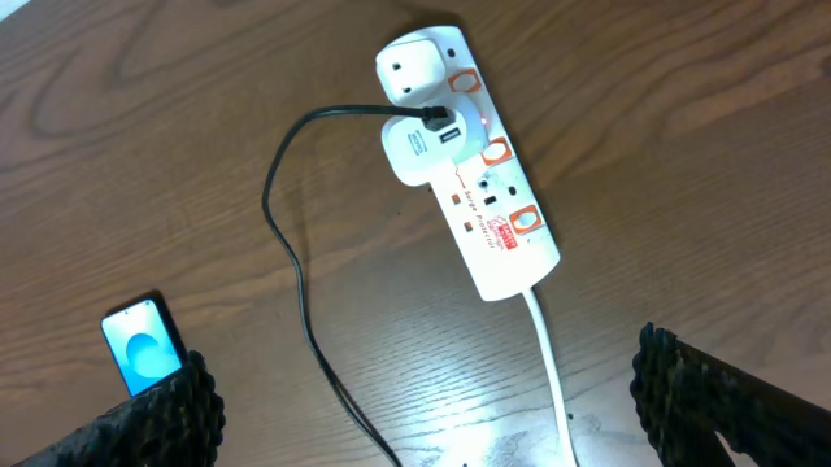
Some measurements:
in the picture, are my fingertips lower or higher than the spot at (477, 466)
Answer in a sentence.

The fingertips are higher in the picture.

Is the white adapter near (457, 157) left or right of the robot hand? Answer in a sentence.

Measured against the claw, the white adapter near (457, 157) lies right.

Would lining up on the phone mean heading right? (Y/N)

N

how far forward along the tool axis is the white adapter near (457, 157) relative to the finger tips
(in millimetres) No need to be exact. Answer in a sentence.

Along the tool axis, the white adapter near (457, 157) sits beyond the tool tip by 202mm.

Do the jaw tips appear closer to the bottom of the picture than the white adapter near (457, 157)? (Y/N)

Y.

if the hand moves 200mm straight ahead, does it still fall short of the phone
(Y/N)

Y

